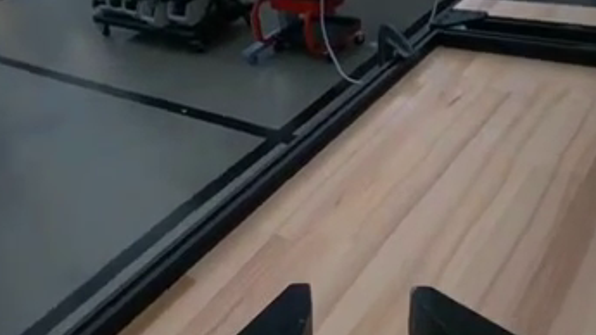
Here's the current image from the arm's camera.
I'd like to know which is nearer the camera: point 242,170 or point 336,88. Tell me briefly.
That's point 242,170.
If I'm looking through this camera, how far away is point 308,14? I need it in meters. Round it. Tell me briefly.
Close to 2.8 m.
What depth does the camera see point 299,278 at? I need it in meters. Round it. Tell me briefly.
About 0.4 m.
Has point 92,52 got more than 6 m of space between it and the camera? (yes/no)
No
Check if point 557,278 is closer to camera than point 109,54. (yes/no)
Yes
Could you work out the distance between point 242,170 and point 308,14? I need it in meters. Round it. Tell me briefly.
Best guess: 1.0 m.
